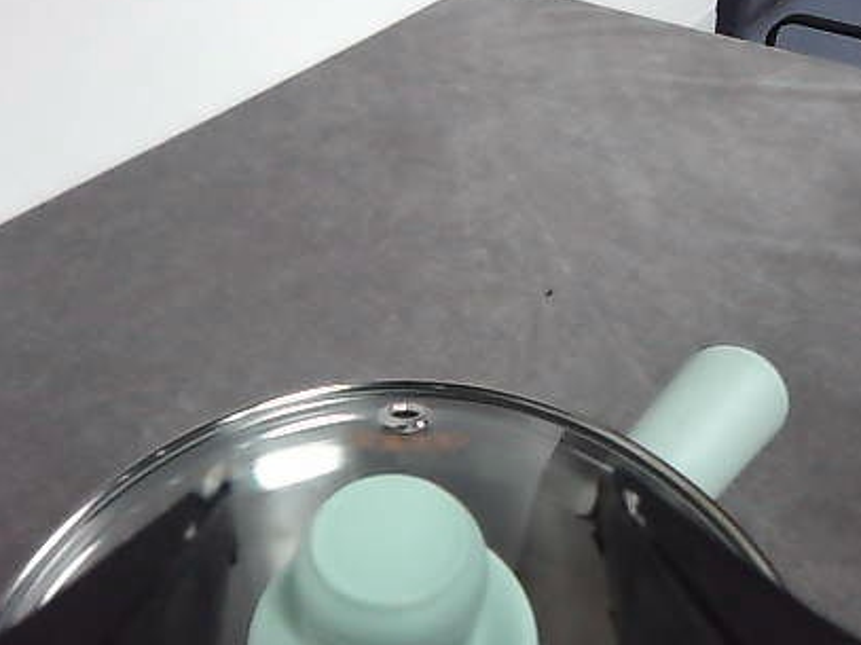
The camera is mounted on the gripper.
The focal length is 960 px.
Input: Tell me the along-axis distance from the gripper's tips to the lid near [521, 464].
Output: 0.096 meters
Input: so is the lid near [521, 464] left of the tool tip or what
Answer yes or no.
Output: No
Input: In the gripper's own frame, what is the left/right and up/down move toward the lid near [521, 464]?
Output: Right 0.024 meters / down 0.053 meters
